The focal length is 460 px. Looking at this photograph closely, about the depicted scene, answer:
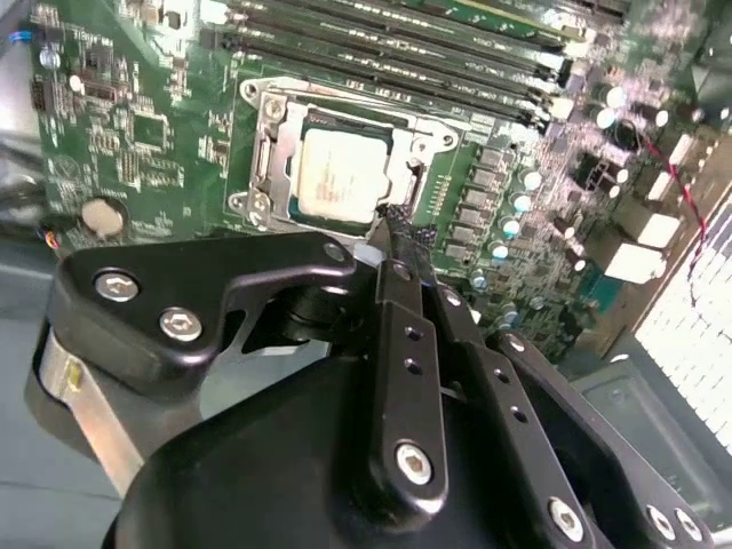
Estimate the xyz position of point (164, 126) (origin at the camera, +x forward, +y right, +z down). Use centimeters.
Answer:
(21.3, -9.4, -6.9)

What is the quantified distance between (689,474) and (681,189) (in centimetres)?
12.5

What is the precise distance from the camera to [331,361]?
0.281ft

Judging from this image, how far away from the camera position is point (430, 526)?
0.205 ft

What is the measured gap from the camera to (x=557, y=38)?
174mm

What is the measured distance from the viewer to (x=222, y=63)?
0.199 meters

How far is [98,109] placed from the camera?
209 mm

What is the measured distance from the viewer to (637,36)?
0.194 metres

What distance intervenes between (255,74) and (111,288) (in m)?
0.158

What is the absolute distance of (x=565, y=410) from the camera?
0.098 metres

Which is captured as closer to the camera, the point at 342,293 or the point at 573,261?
the point at 342,293

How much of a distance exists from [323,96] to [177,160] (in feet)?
0.260

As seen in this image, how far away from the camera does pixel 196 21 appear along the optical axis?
19.0cm

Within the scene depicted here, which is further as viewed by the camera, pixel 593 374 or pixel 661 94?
pixel 593 374

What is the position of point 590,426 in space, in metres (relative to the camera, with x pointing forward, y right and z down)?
(0.095, 0.048, 0.032)

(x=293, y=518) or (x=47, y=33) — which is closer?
(x=293, y=518)

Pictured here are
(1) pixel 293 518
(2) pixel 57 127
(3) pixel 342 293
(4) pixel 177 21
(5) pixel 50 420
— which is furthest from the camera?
(2) pixel 57 127

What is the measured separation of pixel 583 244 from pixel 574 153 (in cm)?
5.1

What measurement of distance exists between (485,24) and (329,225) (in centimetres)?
11.5

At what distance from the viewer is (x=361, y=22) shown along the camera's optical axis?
0.187 metres

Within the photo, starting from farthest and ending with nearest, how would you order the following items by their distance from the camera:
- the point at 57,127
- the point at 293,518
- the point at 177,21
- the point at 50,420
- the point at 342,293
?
the point at 57,127, the point at 177,21, the point at 342,293, the point at 50,420, the point at 293,518

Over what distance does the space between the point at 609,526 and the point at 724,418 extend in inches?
5.35

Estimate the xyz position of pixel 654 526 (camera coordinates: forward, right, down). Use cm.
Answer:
(7.4, 4.8, 4.2)
